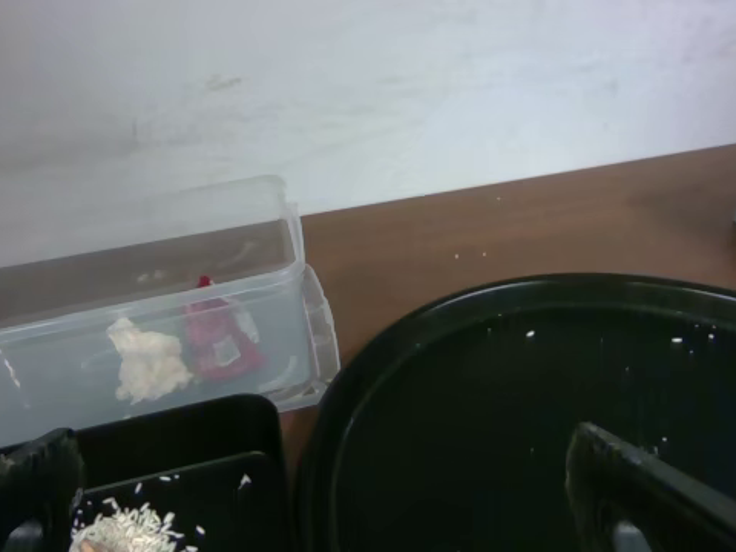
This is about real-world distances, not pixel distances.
How much is the distance from the spot at column 181, row 331 to the spot at column 543, row 89?
51.1 cm
I'm wondering how far the spot at column 385, row 37 is from the spot at column 157, row 253.
33.4 cm
How far is the spot at column 443, row 307 away from the spot at column 431, row 492?
15.0 cm
Let me know the depth of the spot at column 561, row 511.
25.7 cm
Which is nearer in depth, the spot at column 543, row 89 or the spot at column 157, row 253?
the spot at column 157, row 253
Of the two, the spot at column 181, row 331 and the spot at column 385, row 37, which is closest to the camera?
the spot at column 181, row 331
which one is more distant the spot at column 431, row 492 or the spot at column 443, row 307
the spot at column 443, row 307
